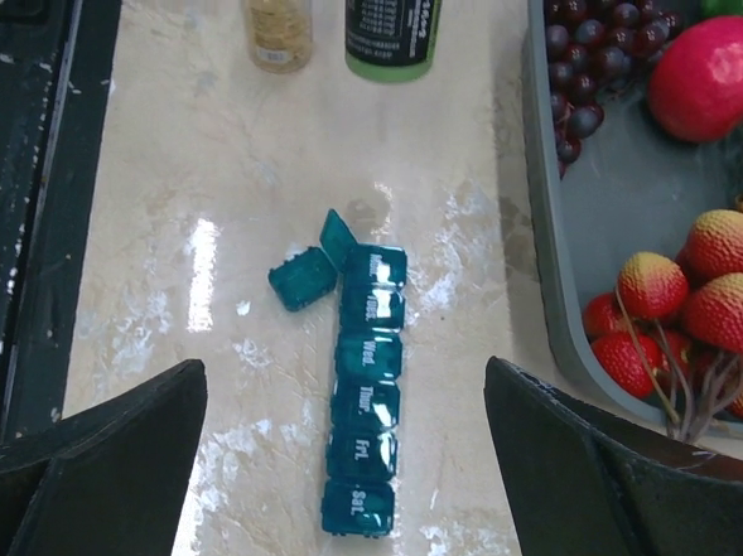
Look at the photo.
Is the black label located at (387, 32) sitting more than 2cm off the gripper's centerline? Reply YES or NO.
YES
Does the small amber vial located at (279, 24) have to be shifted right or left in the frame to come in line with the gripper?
right
